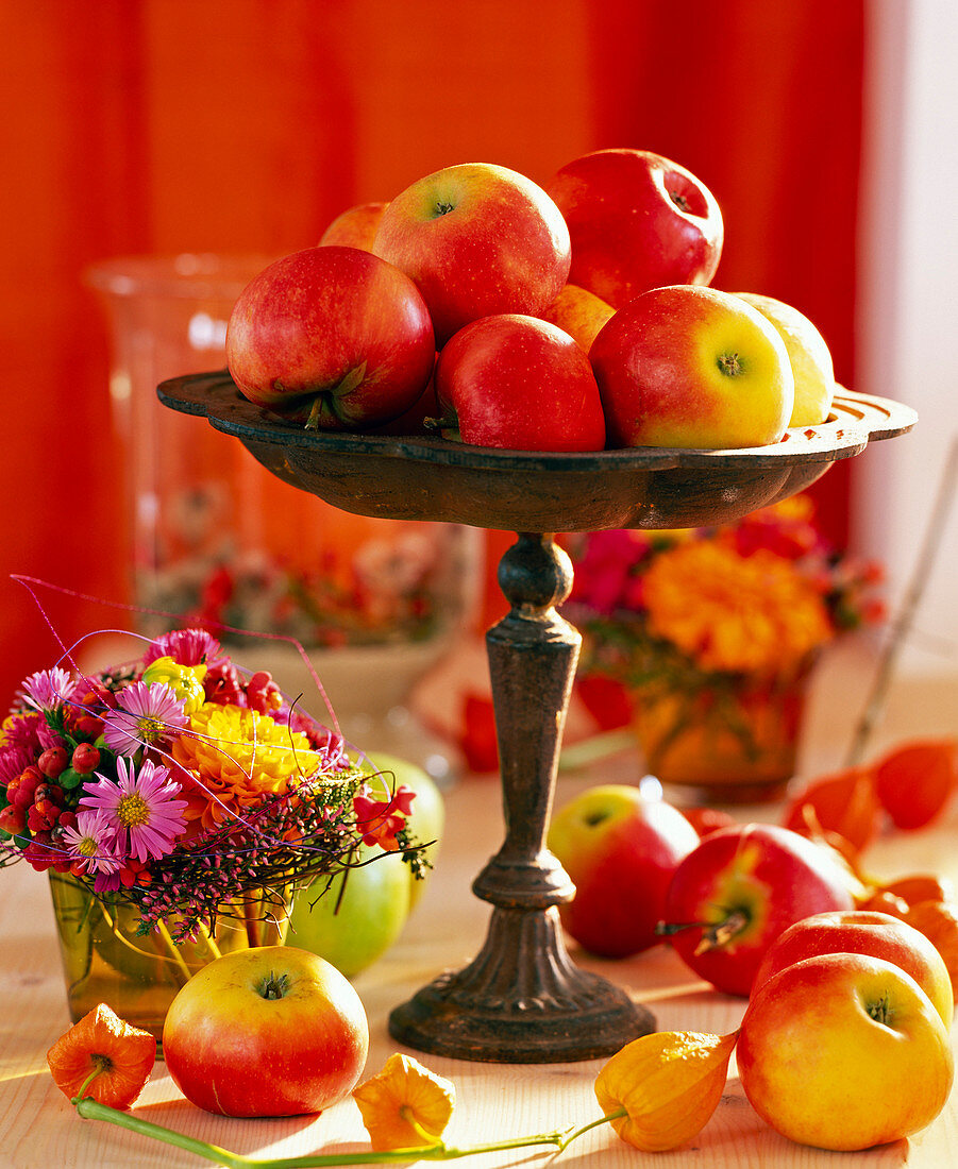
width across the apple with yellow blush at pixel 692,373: 66 mm.
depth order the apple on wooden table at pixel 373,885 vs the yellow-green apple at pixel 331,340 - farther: The apple on wooden table.
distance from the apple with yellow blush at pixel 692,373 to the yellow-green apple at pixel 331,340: 115 mm.
